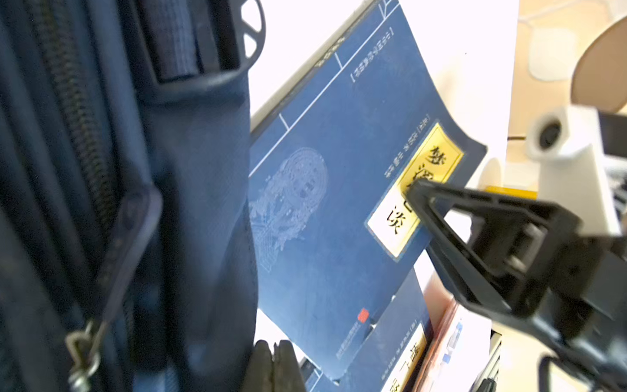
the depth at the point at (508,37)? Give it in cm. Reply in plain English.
The estimated depth of the point at (508,37) from the camera is 35.7 cm.
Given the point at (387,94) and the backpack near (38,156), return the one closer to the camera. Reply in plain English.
The point at (387,94) and the backpack near (38,156) differ in depth, and the closer of them is the backpack near (38,156).
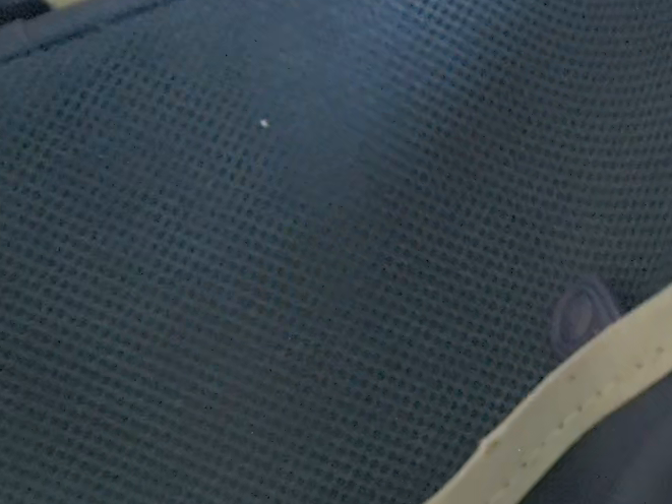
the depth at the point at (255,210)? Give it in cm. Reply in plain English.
The estimated depth of the point at (255,210) from the camera is 13.2 cm.
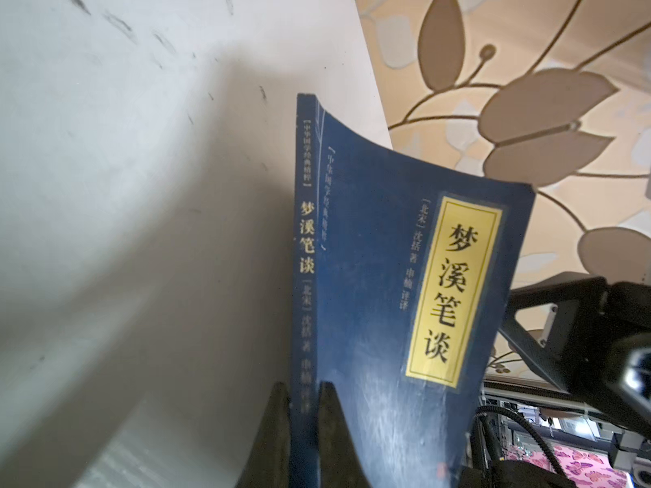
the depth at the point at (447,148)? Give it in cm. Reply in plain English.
The estimated depth of the point at (447,148) from the camera is 43.8 cm.
